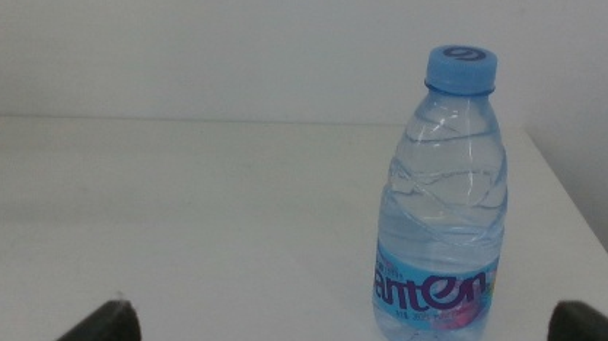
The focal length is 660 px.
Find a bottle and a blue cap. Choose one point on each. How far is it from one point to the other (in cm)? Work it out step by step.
Bottle: at (443, 198), depth ~ 32.5 cm
Blue cap: at (462, 64), depth ~ 30.1 cm
Difference in the image plane ~ 6.2 cm
Depth difference = 32.5 - 30.1 = 2.4 cm
Straight-line distance = sqrt(difference in the image plane**2 + depth difference**2) = sqrt(6.2**2 + 2.4**2) = 6.6 cm
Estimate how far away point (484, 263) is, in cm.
34.1
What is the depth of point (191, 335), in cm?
38.0
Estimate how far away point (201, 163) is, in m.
0.570
